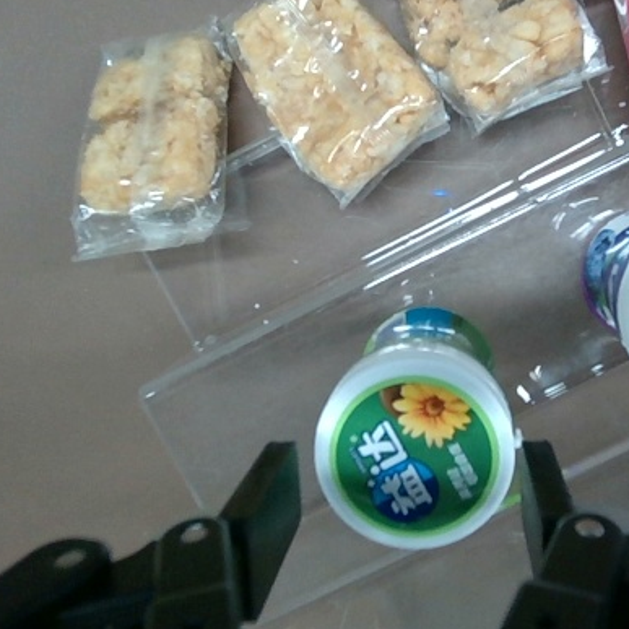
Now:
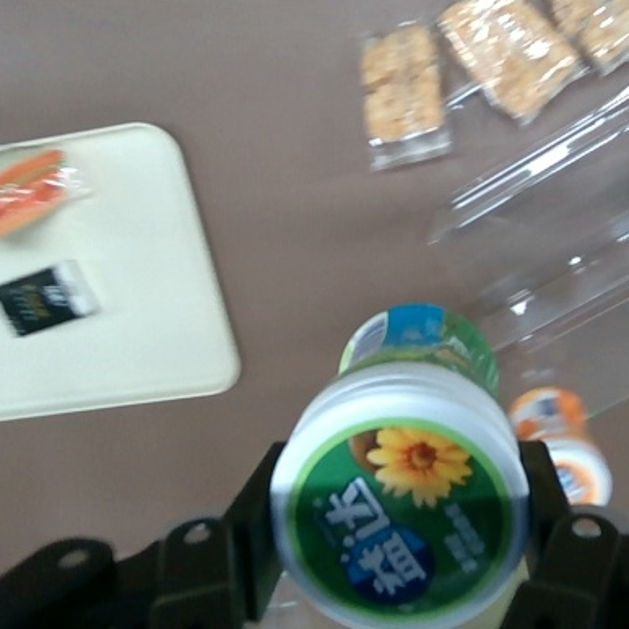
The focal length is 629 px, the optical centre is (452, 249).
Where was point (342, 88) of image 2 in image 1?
[76, 130]
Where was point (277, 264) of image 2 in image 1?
out of view
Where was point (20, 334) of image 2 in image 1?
out of view
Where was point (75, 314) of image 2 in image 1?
out of view
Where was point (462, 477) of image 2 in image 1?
moved
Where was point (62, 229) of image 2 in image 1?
out of view
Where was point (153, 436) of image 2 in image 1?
out of view
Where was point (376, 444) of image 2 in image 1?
moved
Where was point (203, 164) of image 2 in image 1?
out of view
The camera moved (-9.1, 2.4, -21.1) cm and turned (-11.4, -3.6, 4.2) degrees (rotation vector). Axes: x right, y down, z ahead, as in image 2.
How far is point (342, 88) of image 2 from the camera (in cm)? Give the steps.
Same point in image 1: (76, 130)
Lens distortion: small
With the camera's turn undone = (76, 130) rotated by (11.4, 3.6, -4.2) degrees = (97, 28)
Parallax in x = 97 − 342 = -245 px
Pixels from centre = 97 − 452 = -355 px
Depth = (focal length × move right − pixels from centre × move ahead) ÷ parallax = (629 × (-9.1) − (-355) × (-21.1)) ÷ (-245) = (-5723.9 − 7490.5) ÷ (-245) = -13214.4 ÷ (-245) = 53.9 cm
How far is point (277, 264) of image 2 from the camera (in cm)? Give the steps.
Same point in image 1: out of view, so can't triangulate
Estimated depth ≈ 58.0 cm
